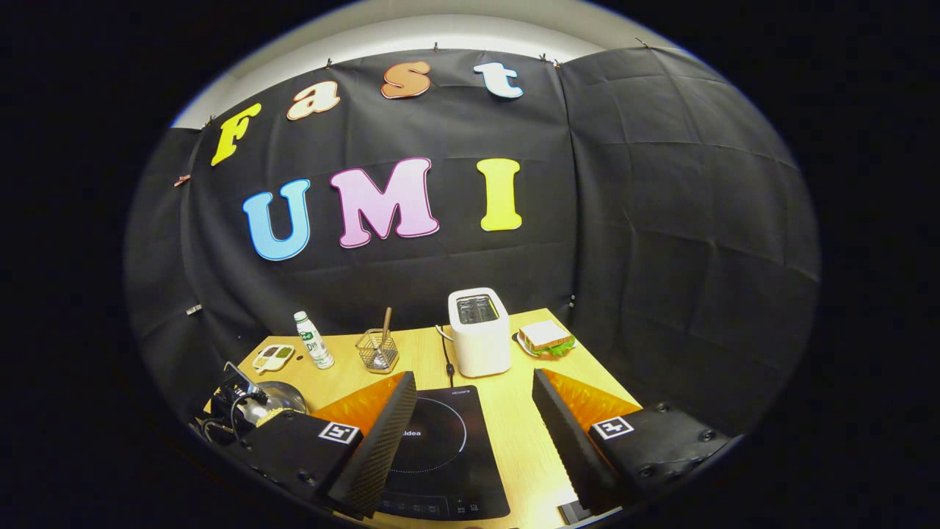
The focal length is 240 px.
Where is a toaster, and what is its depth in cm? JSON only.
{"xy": [479, 332], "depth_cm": 46.9}
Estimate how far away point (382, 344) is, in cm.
55.0
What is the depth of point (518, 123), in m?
0.811
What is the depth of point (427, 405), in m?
0.372
